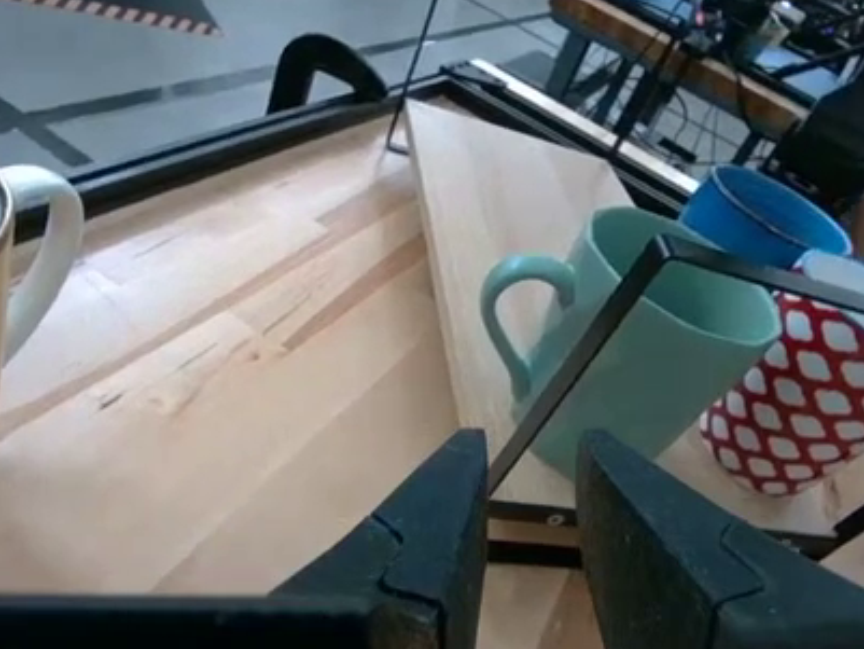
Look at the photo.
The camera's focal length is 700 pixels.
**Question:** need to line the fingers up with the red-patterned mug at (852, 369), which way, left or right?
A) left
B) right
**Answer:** B)

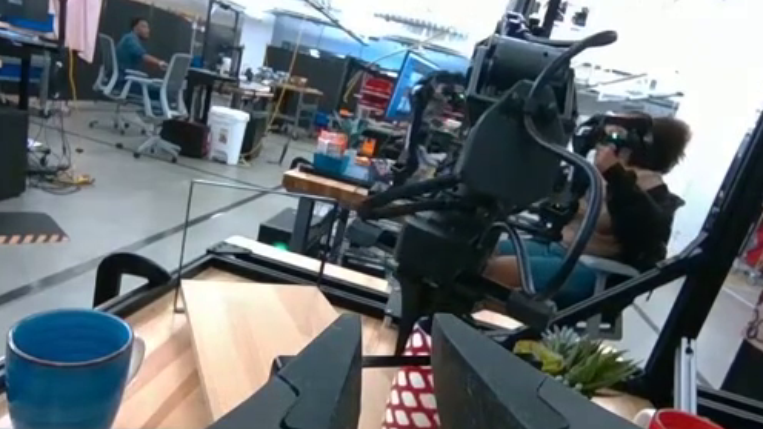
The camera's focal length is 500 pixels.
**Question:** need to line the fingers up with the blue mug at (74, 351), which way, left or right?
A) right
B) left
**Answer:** B)

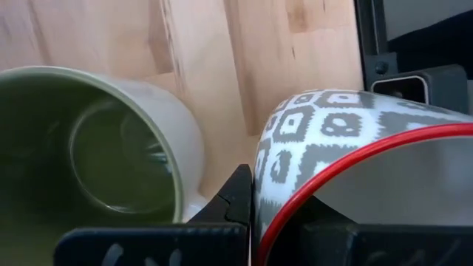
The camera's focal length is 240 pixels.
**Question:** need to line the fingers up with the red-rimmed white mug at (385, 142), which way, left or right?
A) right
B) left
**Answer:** A)

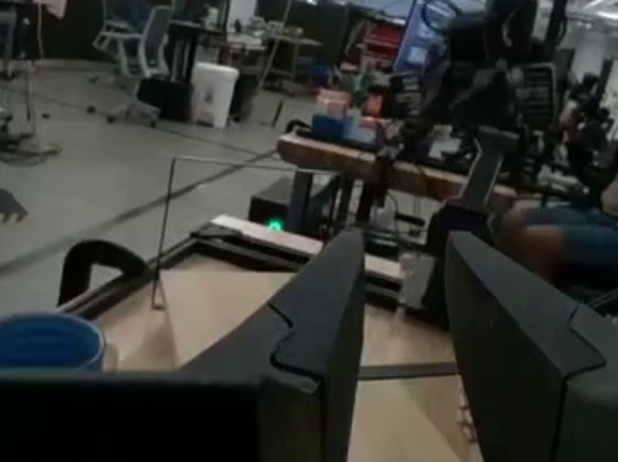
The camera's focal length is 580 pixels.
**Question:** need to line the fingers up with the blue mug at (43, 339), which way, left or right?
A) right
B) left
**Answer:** B)

